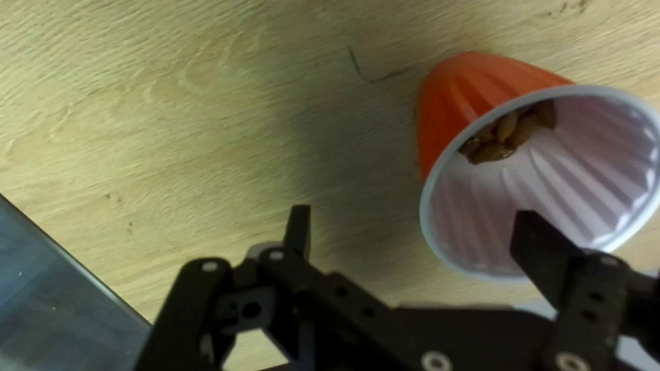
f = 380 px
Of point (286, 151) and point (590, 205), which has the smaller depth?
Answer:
point (590, 205)
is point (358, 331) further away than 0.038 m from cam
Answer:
yes
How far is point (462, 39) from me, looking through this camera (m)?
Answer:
0.227 m
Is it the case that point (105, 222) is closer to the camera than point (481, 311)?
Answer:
no
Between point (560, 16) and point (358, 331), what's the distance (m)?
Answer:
0.228 m
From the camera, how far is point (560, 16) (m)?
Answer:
0.219 m
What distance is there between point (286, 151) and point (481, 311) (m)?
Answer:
0.198 m
